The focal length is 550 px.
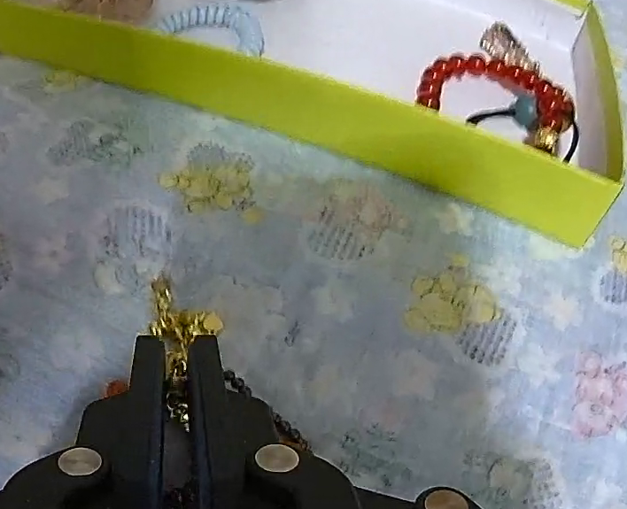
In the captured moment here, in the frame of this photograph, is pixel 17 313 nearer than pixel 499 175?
Yes

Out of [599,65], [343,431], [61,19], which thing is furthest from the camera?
[599,65]

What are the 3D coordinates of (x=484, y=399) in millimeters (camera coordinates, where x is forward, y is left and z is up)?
(148, -51, -41)

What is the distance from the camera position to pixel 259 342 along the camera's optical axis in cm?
15.0

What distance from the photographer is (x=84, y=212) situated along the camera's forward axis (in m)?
0.168

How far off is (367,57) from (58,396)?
189mm

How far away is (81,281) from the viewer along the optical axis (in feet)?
0.501

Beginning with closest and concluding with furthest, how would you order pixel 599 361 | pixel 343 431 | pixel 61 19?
pixel 343 431
pixel 599 361
pixel 61 19

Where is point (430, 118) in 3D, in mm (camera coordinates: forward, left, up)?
(168, -39, 42)

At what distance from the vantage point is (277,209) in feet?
0.587

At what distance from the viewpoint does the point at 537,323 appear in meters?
0.166

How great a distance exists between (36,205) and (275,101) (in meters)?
0.091

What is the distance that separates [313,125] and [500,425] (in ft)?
0.383

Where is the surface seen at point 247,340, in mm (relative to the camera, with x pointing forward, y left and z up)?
(150, 18, -24)

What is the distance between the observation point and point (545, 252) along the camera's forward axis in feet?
0.599

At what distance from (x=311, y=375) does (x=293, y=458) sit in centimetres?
6.3

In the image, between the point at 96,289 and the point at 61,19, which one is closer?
the point at 96,289

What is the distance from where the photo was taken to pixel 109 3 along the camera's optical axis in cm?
21.7

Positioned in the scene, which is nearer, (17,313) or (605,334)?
(17,313)

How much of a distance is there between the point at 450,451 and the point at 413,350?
3.1 centimetres

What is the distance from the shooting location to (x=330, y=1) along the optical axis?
0.263m

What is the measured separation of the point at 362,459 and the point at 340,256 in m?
0.064

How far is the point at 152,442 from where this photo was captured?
8.4cm
